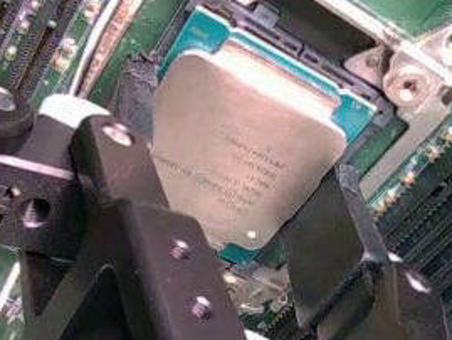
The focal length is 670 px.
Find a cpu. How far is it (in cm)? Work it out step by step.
Pixel: (236, 132)
Edges: (163, 63), (312, 192)
Span in the image = √((312 − 163)² + (192 − 63)²) = 197 px
Actual span ≈ 4.5 cm
Depth = focal length × actual span / span in the image = 670 × 4.5 / 197 = 15.3 cm
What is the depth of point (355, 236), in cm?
12.8
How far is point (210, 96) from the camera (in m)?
0.140
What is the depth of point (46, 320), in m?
0.101
